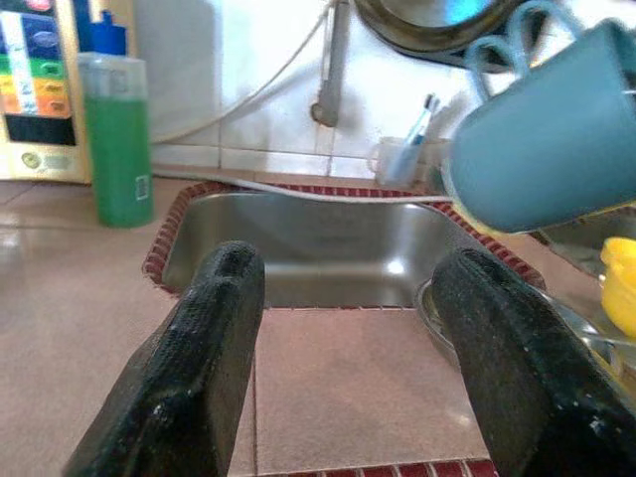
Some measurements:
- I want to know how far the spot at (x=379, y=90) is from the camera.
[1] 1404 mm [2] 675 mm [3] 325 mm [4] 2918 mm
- 2
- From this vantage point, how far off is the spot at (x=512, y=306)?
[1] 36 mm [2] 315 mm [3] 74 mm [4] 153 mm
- 3
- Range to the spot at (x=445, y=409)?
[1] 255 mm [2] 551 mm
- 1
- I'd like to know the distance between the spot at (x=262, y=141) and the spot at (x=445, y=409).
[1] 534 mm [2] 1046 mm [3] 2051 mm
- 1
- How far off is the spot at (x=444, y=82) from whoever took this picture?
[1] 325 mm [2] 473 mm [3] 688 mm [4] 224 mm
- 3
